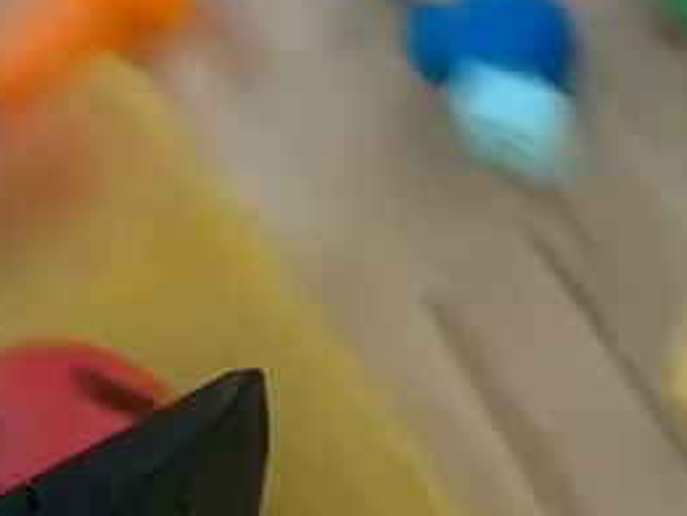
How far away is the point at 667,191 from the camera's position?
28.2 cm

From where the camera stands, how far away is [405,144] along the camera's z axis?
1.086ft

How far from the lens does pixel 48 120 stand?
36.1 cm

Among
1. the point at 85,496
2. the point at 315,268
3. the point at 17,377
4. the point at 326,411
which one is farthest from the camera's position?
the point at 315,268

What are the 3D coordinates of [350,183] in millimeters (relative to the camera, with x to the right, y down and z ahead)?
(4, -28, 333)

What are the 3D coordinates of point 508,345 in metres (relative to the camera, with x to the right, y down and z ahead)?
(0.055, 0.029, 0.282)

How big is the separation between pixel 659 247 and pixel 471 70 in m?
0.089

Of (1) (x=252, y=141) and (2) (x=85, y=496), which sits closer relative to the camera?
(2) (x=85, y=496)

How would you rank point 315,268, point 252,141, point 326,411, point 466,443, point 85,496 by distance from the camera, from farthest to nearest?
point 252,141 → point 315,268 → point 326,411 → point 466,443 → point 85,496

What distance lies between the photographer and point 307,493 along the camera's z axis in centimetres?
28.7

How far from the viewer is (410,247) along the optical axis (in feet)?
1.022

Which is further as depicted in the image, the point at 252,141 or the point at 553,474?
the point at 252,141

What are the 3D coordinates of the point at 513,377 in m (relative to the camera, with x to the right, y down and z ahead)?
(0.056, 0.039, 0.276)

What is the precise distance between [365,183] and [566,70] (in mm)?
86

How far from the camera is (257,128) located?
362mm

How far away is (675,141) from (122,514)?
25.9 centimetres

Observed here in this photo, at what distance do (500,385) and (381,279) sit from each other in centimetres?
6.0

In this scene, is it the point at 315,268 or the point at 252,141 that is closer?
the point at 315,268

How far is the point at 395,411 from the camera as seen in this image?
287mm

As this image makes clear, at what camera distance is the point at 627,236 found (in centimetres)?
28.1

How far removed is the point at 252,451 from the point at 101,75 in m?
0.274

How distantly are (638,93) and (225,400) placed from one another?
0.247 m

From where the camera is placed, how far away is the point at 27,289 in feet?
1.215
